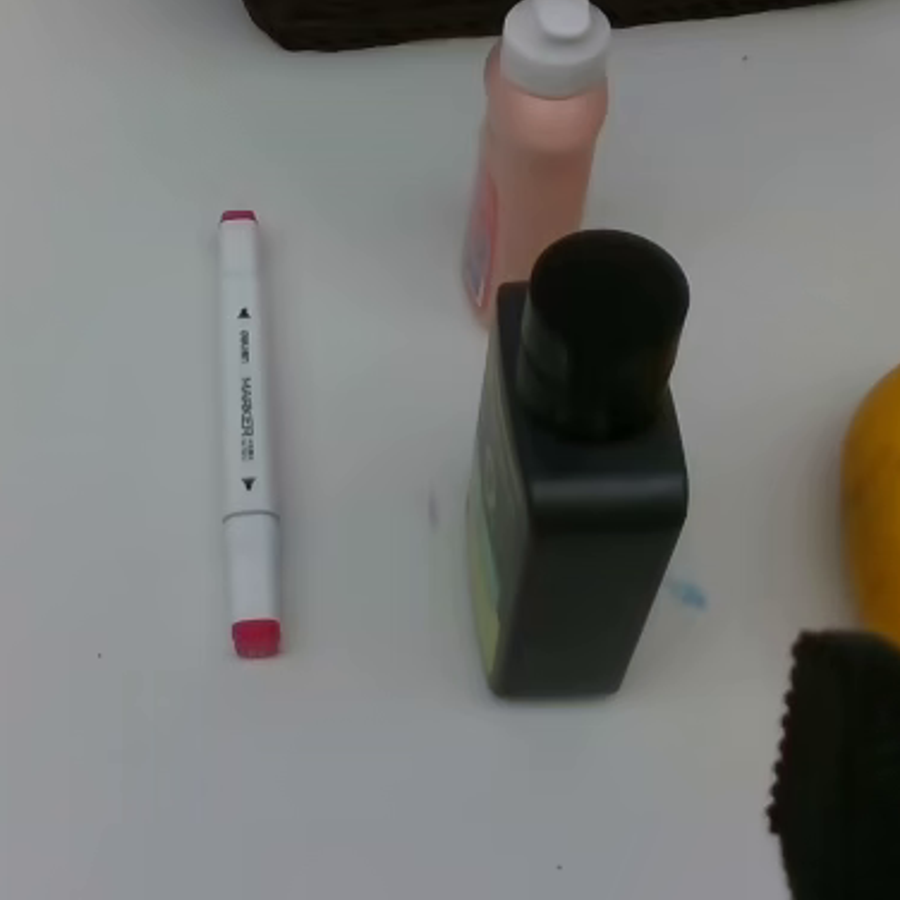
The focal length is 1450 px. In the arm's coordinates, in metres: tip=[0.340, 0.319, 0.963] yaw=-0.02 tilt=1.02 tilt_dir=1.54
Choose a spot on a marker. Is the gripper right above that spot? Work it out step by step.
Marker: pixel (245, 434)
Spot straight below the gripper: below the picture
Gap right in the picture: about -0.005 m
Gap up in the picture: about 0.169 m
Picture right, in the arm's axes = (cos(yaw), sin(yaw)) = (cos(-0.02), sin(-0.02)) = (1.000, -0.020)
Picture up, in the arm's axes = (-sin(yaw), cos(yaw)) = (0.020, 1.000)
Move = gap right * picture right + gap up * picture up = -0.005 * (1.000, -0.020) + 0.169 * (0.020, 1.000) = (-0.002, 0.169) m
Goal = tip + move = (0.340, 0.319) + (-0.002, 0.169) = (0.338, 0.488) m
Distance to move = sqrt((-0.002)^2 + 0.169^2) = 0.169 m
Lined up (within 0.02 m)? 0.169 >= 0.02, so no
